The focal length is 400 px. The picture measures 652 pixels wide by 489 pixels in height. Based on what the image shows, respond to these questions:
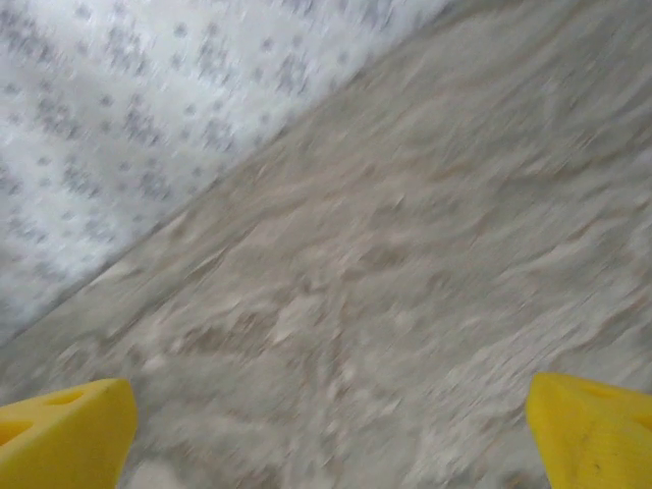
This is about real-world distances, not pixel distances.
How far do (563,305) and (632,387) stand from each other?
0.05m

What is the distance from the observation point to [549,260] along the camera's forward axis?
0.759 ft

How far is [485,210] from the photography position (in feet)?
0.89

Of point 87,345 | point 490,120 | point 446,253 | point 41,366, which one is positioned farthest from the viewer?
point 41,366

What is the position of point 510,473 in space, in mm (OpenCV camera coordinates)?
(90, 112, 193)

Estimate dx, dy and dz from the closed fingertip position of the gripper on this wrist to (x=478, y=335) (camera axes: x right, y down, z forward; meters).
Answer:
(0.088, 0.018, 0.140)

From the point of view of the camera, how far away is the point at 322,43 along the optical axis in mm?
399

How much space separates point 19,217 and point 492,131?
1.702 ft

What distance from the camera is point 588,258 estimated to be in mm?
220

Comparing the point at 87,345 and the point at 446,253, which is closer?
the point at 446,253

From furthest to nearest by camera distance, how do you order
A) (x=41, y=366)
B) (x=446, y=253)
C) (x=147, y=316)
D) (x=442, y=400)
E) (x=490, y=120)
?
(x=41, y=366) → (x=147, y=316) → (x=490, y=120) → (x=446, y=253) → (x=442, y=400)

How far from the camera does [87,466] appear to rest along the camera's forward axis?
7.8 cm

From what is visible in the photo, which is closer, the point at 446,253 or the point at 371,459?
the point at 371,459

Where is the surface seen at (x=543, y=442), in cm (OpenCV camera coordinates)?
(4.9, 4.5, 8.9)

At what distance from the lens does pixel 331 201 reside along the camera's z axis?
36.6 cm

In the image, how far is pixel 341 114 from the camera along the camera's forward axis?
16.62 inches

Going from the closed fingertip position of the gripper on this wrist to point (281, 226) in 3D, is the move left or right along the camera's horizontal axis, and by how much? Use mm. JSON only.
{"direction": "left", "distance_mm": 46}

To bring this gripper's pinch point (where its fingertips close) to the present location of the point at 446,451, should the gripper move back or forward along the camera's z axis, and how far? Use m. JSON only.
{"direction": "forward", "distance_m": 0.120}

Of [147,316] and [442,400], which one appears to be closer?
[442,400]

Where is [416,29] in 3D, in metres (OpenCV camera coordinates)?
(0.091, -0.221, 0.406)

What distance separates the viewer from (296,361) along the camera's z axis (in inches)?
11.84

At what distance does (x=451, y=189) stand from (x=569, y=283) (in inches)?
4.21

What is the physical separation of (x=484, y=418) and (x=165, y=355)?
0.31m

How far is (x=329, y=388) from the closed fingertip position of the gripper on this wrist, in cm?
19.1

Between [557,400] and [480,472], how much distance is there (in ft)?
0.48

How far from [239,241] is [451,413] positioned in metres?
0.27

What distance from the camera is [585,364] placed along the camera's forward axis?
7.77 inches
